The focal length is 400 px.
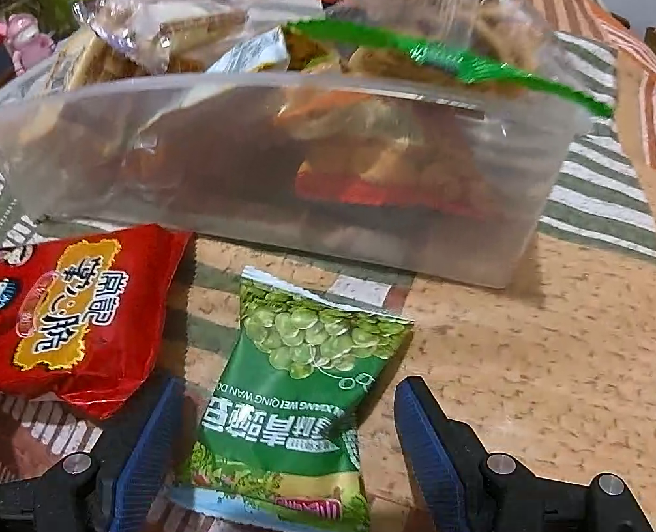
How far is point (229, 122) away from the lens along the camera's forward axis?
11.5 centimetres

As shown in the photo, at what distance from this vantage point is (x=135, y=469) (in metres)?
0.07

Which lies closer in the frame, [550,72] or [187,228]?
[550,72]

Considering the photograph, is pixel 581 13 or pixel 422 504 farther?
pixel 581 13

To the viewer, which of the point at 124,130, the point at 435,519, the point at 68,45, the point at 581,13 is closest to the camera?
the point at 435,519

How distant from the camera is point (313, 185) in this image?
128 mm

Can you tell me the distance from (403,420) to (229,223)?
0.10m

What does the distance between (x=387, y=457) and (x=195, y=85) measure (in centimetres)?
12.4

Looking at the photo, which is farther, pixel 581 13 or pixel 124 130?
pixel 581 13

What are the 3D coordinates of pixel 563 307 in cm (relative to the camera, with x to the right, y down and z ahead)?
(9.0, 1.4, 13.4)

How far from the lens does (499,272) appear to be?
0.448 ft

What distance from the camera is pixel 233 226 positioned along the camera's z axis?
15.6 centimetres

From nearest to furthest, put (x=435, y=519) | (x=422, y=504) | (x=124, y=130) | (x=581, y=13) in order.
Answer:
(x=435, y=519), (x=422, y=504), (x=124, y=130), (x=581, y=13)

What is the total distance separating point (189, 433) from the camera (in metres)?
0.11

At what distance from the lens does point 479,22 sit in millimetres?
88

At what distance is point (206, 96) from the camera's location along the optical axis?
0.11 m

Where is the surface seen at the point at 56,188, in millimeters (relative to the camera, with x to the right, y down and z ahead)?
(-133, -41, 164)

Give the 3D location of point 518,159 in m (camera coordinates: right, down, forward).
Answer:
(0.053, -0.030, 0.100)

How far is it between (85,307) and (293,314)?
71 millimetres

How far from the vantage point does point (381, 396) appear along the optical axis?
0.12 meters

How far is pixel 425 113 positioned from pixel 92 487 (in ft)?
0.38

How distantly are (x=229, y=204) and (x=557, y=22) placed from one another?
35.9 cm

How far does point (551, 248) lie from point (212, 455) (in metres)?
0.15
